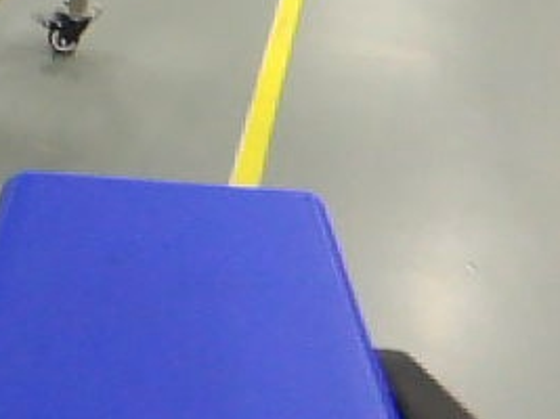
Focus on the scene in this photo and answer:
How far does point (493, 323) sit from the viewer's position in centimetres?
173.4

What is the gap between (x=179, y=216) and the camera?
0.418ft

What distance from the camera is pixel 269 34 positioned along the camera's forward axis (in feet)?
8.16

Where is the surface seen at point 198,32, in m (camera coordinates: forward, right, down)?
(2.443, -0.191, -0.419)

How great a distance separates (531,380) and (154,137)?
837mm

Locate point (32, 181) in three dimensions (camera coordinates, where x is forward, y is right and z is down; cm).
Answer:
(13.6, -3.3, -0.4)

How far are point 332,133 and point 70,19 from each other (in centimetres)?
61.5

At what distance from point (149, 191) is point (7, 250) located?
25 millimetres

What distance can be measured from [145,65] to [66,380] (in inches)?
87.23

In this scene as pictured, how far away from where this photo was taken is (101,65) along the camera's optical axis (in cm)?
224.3

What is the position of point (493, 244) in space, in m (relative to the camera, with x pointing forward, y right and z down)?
(1.915, 0.376, 0.060)

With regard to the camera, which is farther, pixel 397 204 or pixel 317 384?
pixel 397 204

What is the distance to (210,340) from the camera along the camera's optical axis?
10.6 centimetres

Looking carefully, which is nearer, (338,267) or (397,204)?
(338,267)

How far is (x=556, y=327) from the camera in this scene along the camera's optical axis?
174.9 cm

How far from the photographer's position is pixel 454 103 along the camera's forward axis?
2332mm

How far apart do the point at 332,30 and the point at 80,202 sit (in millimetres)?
2473

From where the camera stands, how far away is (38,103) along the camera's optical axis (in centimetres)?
207.4

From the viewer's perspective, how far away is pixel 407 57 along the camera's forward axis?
248.5cm

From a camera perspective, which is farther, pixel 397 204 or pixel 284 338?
pixel 397 204

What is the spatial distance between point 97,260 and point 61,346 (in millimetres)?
16
